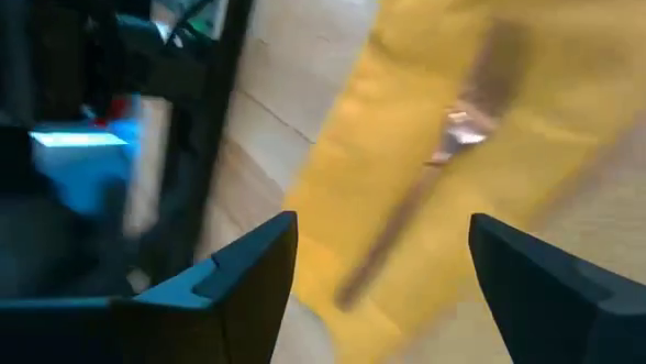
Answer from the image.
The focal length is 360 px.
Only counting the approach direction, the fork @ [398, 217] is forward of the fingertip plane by 0.07 meters.
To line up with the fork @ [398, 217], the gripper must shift right.
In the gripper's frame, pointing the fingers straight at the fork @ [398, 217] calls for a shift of 0.01 meters right and 0.03 meters down.
